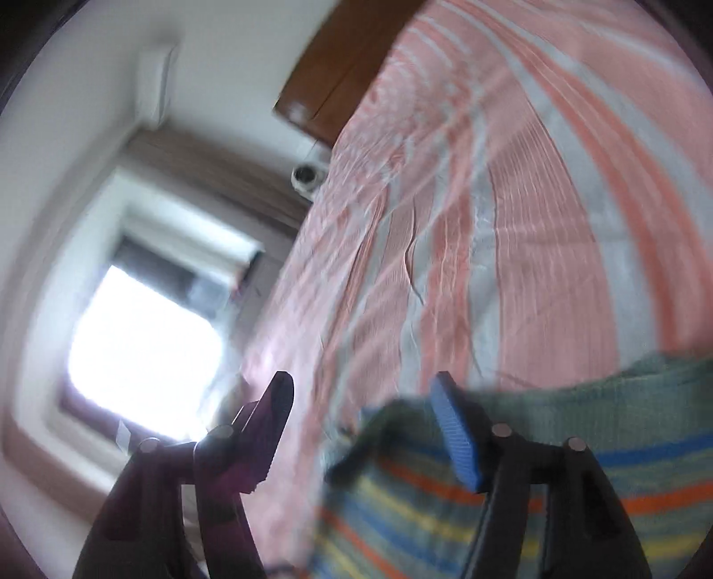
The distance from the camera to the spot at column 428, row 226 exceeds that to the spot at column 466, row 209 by 5 cm.
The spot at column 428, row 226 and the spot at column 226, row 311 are 290 cm apart.
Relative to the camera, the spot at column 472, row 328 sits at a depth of 21 cm.
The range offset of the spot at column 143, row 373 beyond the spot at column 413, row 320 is 206 cm.
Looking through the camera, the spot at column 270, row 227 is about 235 cm away.
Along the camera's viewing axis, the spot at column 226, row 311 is 277 cm out.
